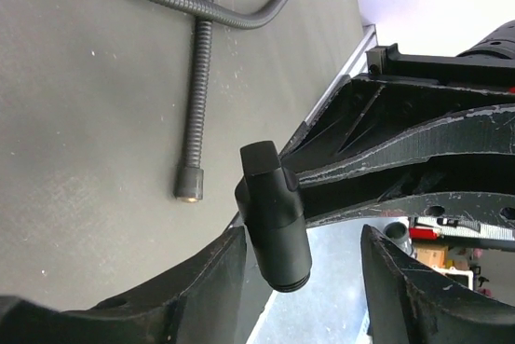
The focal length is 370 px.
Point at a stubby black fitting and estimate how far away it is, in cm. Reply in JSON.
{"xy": [267, 193], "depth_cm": 12.7}
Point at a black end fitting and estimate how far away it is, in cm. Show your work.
Pixel: (190, 178)
Edges: (188, 167), (188, 201)
Span in pixels = 201 − 167 = 34 px
Physical span ≈ 2.9 cm
Distance from the camera = focal length × physical span / span in pixels = 370 × 2.9 / 34 = 31.6 cm
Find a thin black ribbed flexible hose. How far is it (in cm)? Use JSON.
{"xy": [207, 11], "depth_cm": 30.1}
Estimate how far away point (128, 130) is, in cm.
26.3
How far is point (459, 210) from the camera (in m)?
0.17
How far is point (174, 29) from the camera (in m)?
0.30
